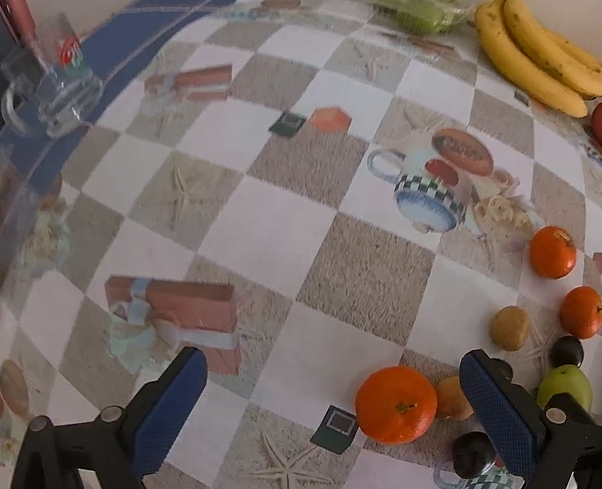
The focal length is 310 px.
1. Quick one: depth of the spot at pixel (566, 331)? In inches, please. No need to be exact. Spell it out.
six inches
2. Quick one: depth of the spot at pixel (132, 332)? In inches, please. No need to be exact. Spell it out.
six inches
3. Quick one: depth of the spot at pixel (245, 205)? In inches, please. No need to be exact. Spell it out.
seven inches
